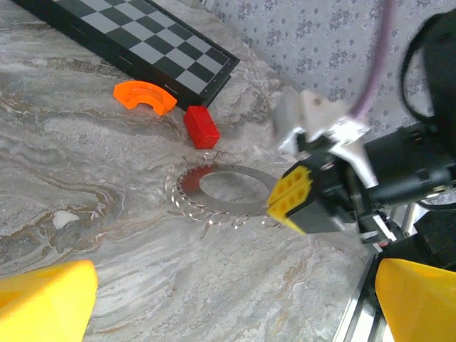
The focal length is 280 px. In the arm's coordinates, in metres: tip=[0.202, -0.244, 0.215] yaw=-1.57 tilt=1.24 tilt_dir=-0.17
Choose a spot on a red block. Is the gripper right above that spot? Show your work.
Red block: pixel (201, 128)
Going straight down, the gripper lands: below the image
Gap right in the image ~ 0.029 m
Gap up in the image ~ 0.278 m
Image right, in the arm's axes = (cos(yaw), sin(yaw)) = (cos(-1.57), sin(-1.57)) = (0.001, -1.000)
Image up, in the arm's axes = (-sin(yaw), cos(yaw)) = (1.000, 0.001)
Move = gap right * image right + gap up * image up = 0.029 * (0.001, -1.000) + 0.278 * (1.000, 0.001) = (0.278, -0.029) m
New position = tip + move = (0.202, -0.244) + (0.278, -0.029) = (0.480, -0.273) m
Distance to move = sqrt(0.278**2 + (-0.029)**2) = 0.280 m
Lined up (within 0.02 m)? 0.280 >= 0.02, so no
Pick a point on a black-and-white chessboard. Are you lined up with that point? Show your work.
Black-and-white chessboard: pixel (132, 33)
Going straight down, the gripper lands: below the image
Gap right in the image ~ -0.109 m
Gap up in the image ~ 0.413 m
Image right, in the arm's axes = (cos(yaw), sin(yaw)) = (cos(-1.57), sin(-1.57)) = (0.001, -1.000)
Image up, in the arm's axes = (-sin(yaw), cos(yaw)) = (1.000, 0.001)
Move = gap right * image right + gap up * image up = -0.109 * (0.001, -1.000) + 0.413 * (1.000, 0.001) = (0.413, 0.109) m
New position = tip + move = (0.202, -0.244) + (0.413, 0.109) = (0.615, -0.135) m
Distance to move = sqrt(0.413**2 + 0.109**2) = 0.427 m
Lined up (within 0.02 m)? 0.427 >= 0.02, so no
